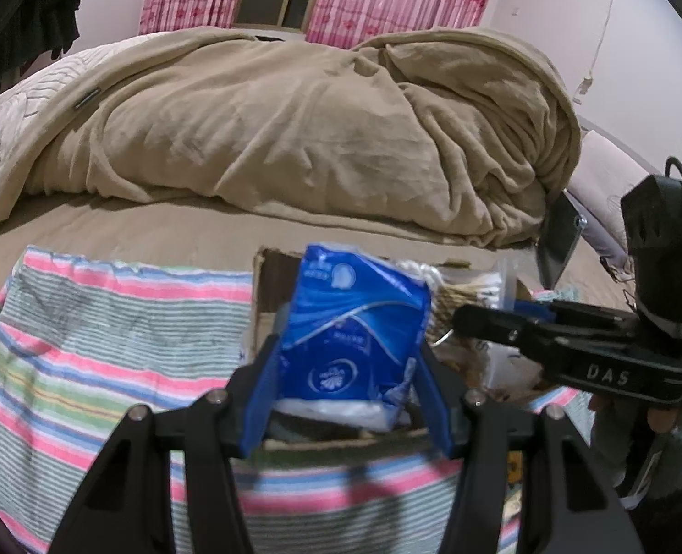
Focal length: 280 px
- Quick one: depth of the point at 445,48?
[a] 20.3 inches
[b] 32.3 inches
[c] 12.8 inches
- [c]
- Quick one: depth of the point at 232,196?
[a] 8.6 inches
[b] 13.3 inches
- [b]
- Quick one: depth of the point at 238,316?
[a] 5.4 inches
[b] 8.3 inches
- [b]
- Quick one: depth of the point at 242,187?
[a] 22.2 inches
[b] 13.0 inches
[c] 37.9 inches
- [b]
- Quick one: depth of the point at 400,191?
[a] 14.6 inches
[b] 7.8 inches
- [a]
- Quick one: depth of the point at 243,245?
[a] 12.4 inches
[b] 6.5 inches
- [a]
